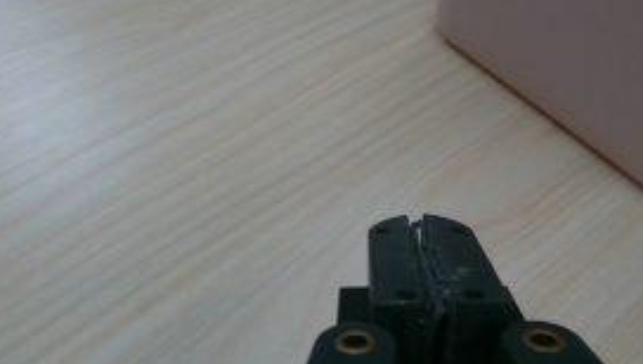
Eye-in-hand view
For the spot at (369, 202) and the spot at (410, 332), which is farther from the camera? the spot at (369, 202)
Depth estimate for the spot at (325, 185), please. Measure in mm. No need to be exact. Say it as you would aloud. one hundred ninety-eight millimetres
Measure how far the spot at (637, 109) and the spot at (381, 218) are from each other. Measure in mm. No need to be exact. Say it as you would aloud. one hundred four millimetres
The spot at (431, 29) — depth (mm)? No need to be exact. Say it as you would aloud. two hundred fifty-six millimetres
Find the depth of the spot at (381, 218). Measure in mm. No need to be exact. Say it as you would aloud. one hundred eighty-eight millimetres
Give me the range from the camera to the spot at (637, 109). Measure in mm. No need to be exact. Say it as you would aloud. one hundred eighty-two millimetres
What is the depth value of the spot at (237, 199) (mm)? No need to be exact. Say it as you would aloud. one hundred ninety-five millimetres
